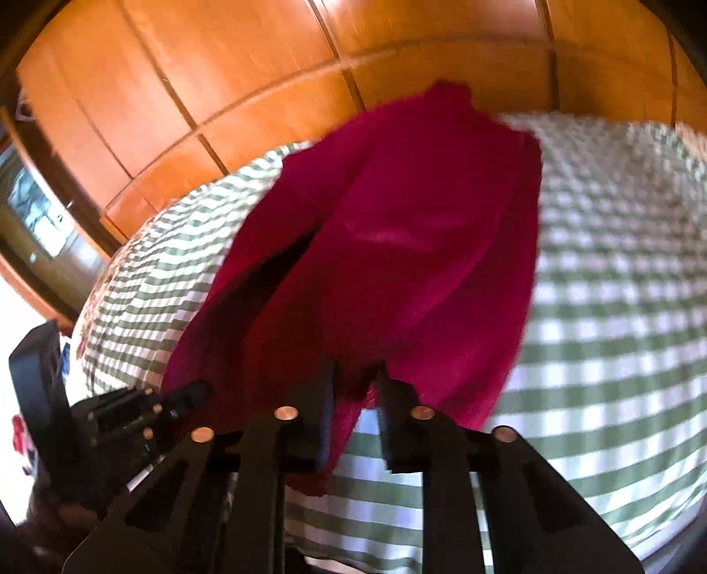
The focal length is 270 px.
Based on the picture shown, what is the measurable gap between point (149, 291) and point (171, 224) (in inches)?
9.69

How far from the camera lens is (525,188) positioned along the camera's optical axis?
0.20 m

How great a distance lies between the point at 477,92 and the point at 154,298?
2.182 feet

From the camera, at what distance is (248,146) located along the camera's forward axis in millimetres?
544

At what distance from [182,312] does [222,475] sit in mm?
302

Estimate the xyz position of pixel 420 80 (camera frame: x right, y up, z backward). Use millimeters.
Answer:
(122, 400, -371)

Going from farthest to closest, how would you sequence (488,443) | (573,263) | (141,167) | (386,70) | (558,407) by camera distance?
(141,167) → (386,70) → (573,263) → (558,407) → (488,443)

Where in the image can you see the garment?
(397,247)

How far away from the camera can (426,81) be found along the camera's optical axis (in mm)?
371

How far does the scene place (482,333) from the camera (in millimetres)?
149

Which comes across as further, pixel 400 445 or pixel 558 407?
pixel 558 407

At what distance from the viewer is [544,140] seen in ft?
0.86

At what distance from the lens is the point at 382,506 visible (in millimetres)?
134

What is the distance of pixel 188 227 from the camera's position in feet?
1.34

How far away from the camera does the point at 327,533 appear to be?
12.9 centimetres

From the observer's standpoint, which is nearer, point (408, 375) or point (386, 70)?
point (408, 375)

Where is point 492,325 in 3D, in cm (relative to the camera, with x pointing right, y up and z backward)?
(8.3, -1.5, -15.0)

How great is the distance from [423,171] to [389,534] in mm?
267
